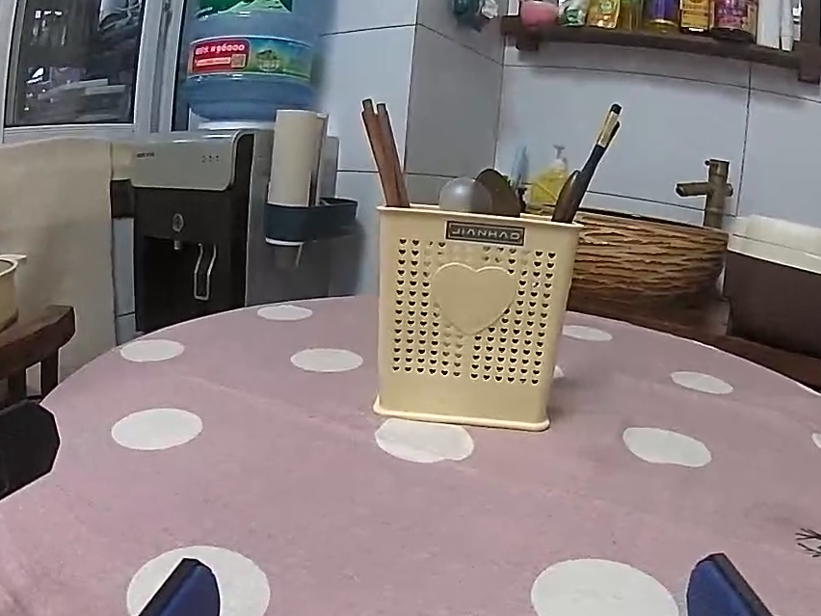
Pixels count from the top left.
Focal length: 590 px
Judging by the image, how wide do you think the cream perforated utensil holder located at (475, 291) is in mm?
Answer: 129 millimeters
